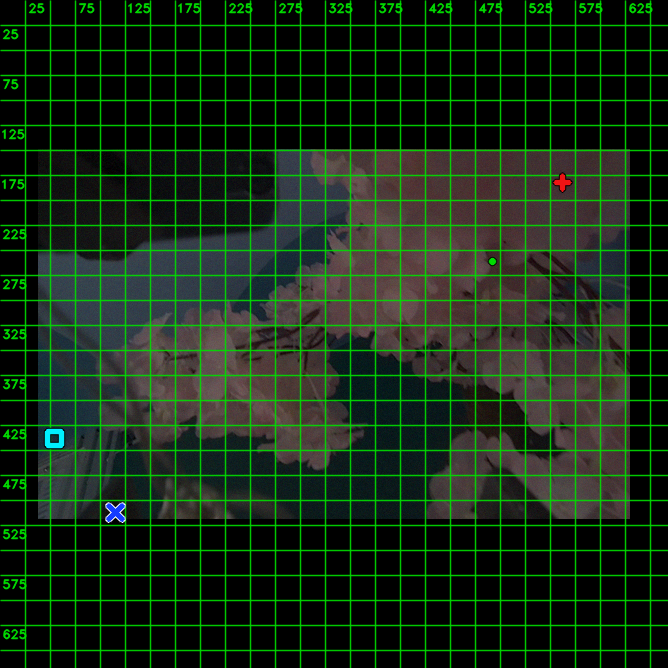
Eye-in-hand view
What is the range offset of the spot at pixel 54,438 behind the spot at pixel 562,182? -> 645 mm.
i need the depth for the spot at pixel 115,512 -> Its depth is about 96 mm.
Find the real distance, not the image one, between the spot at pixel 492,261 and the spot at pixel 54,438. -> ~873 mm
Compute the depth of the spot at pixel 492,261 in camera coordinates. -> The camera is 256 mm from the spot at pixel 492,261.
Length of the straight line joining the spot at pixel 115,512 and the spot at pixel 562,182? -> Roughly 191 mm.
